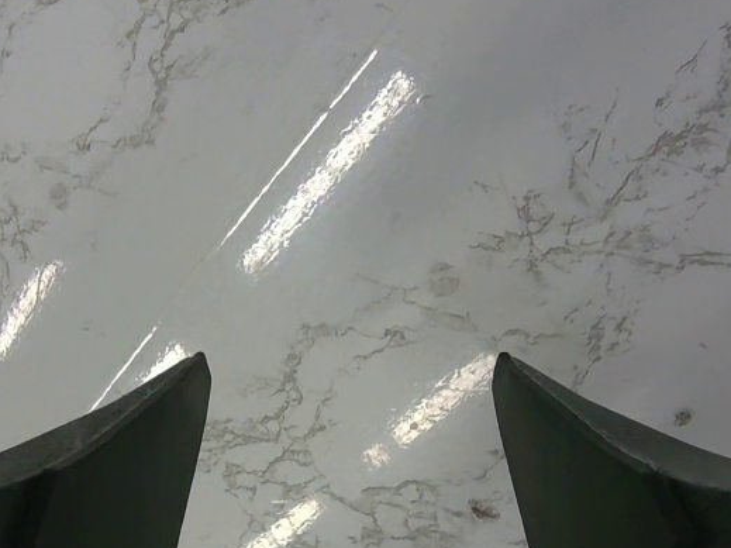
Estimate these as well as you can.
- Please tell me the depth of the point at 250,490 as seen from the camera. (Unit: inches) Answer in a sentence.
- Looking through the camera, the point at 250,490 is about 10.3 inches away.
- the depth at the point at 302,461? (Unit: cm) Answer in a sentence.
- The range from the camera to the point at 302,461 is 24.8 centimetres.
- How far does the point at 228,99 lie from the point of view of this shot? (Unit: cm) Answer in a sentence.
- Looking through the camera, the point at 228,99 is about 23.1 centimetres away.
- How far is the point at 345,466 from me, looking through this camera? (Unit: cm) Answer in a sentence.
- The z-distance from the camera to the point at 345,466 is 24.0 centimetres.
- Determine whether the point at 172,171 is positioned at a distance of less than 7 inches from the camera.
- no
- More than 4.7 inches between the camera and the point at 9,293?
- yes
